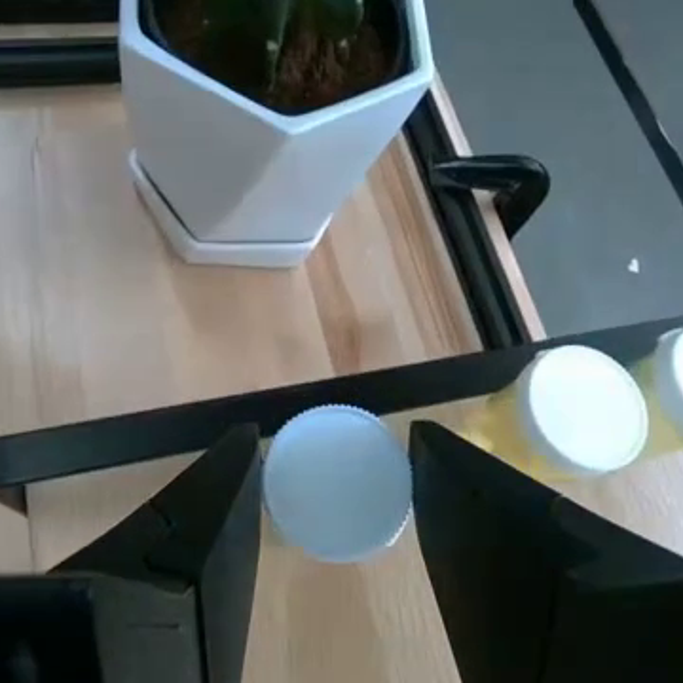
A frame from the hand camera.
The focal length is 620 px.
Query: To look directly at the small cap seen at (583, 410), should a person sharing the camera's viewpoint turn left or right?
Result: right
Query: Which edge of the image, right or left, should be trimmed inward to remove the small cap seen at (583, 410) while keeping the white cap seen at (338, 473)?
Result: right
